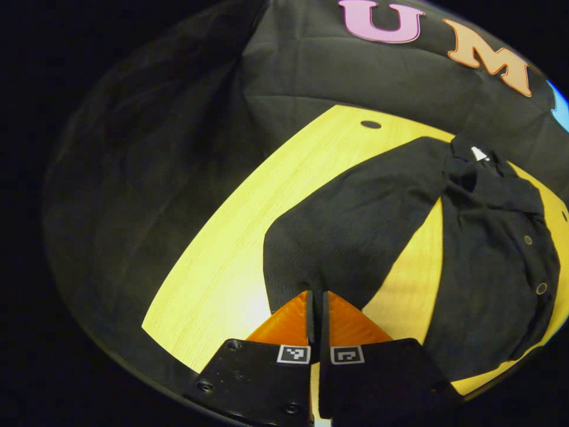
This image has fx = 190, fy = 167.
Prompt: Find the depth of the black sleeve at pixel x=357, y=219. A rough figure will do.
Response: roughly 19 centimeters

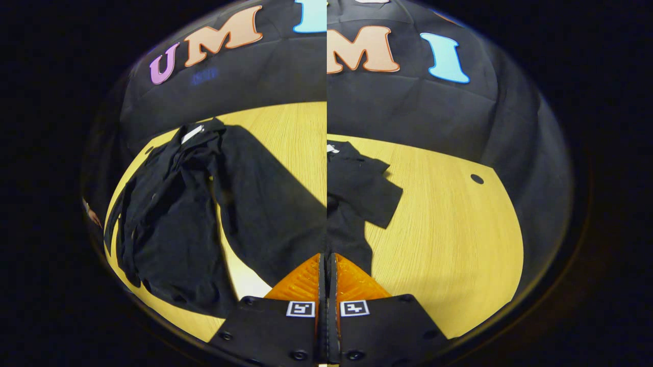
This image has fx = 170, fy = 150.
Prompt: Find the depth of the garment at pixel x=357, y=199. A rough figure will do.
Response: roughly 33 centimeters

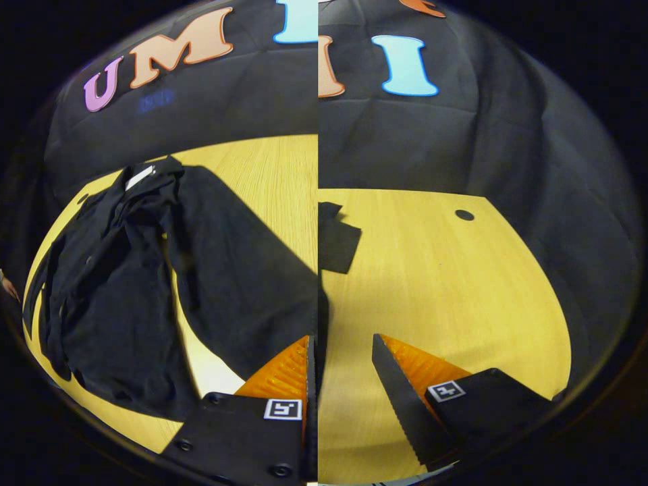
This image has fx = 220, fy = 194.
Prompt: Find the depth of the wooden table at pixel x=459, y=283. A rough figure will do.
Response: roughly 32 centimeters

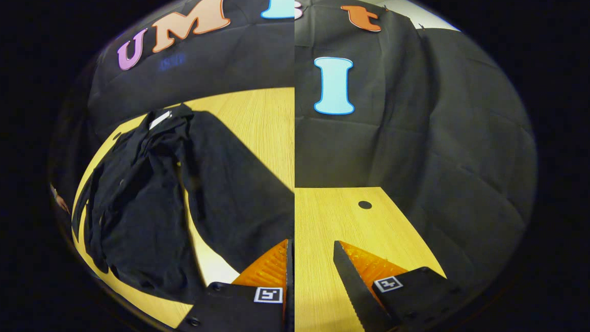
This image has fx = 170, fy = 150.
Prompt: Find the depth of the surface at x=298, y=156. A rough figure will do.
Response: roughly 69 centimeters

